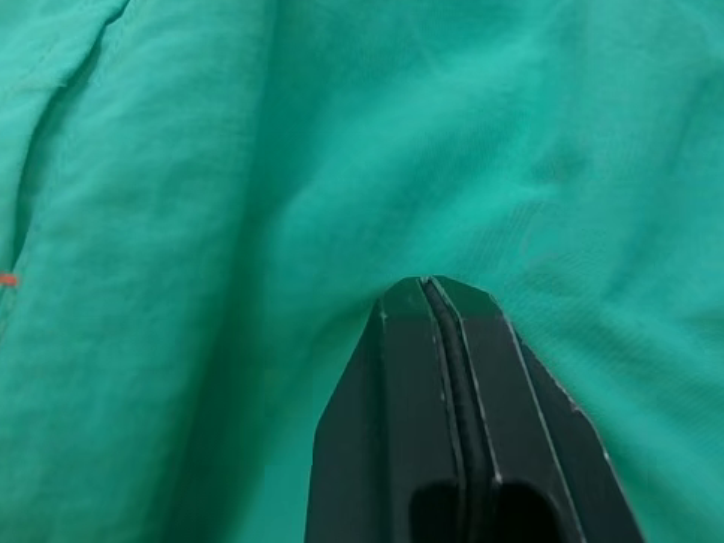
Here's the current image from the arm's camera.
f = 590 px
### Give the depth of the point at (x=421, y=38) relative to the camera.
about 107 mm

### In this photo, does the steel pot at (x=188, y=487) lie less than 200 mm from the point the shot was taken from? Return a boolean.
I don't see the steel pot anywhere in the frame.

